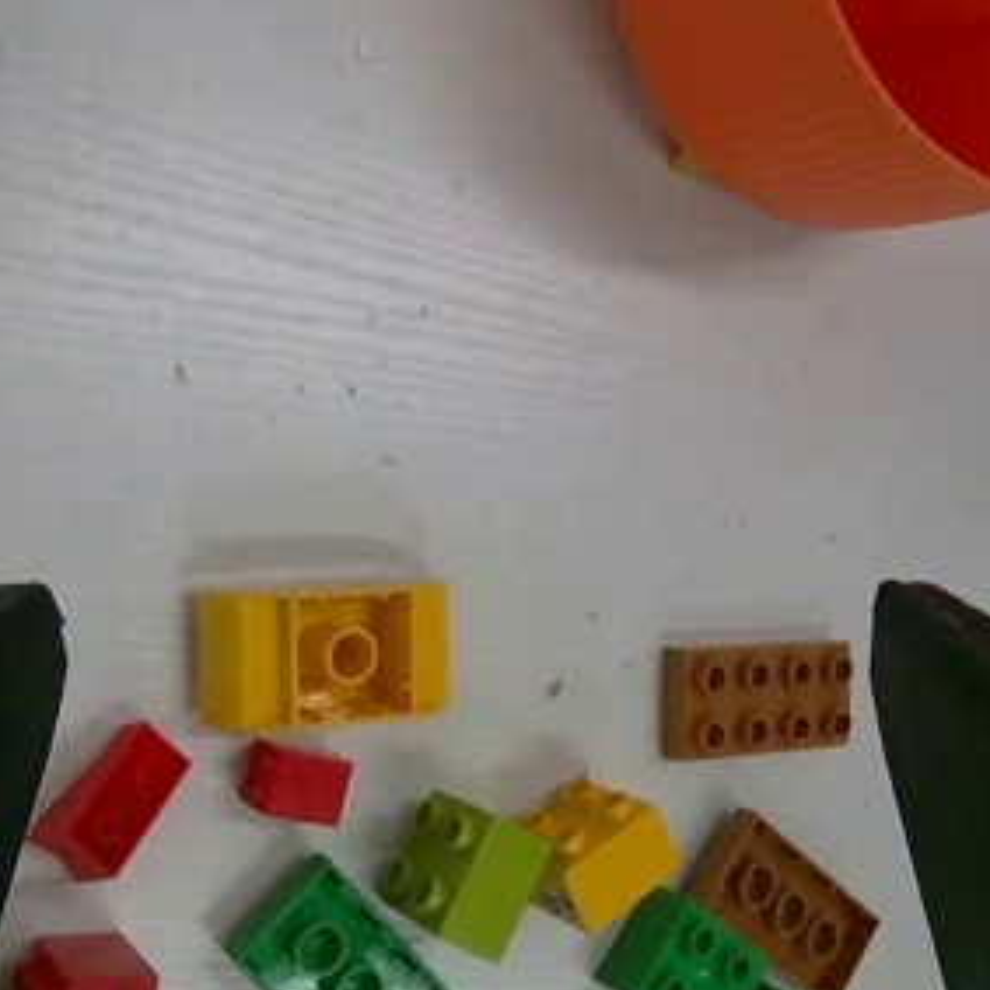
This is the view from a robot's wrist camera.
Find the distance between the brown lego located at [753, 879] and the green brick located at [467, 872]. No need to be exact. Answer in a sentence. The direct distance between the brown lego located at [753, 879] and the green brick located at [467, 872] works out to 4 in.
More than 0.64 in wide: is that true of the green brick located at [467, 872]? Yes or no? yes
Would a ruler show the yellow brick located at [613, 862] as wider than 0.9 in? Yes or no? yes
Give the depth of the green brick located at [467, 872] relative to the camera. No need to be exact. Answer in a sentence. The range from the camera to the green brick located at [467, 872] is 13 in.
